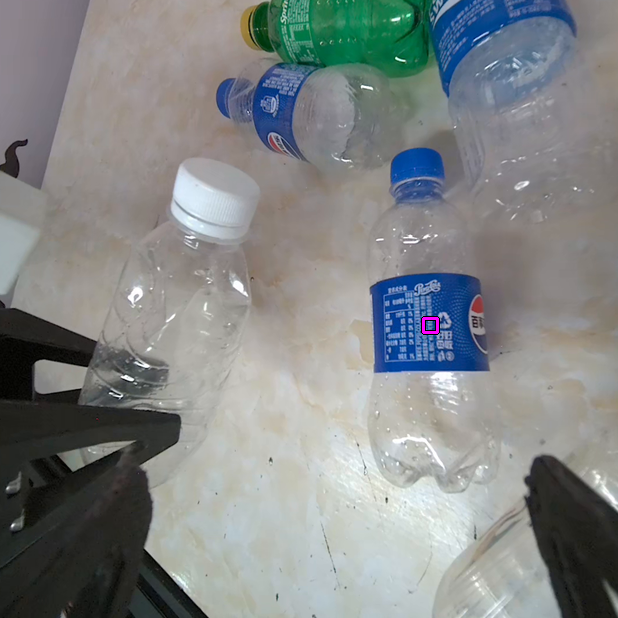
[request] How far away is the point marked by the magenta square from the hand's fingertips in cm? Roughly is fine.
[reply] 9 cm
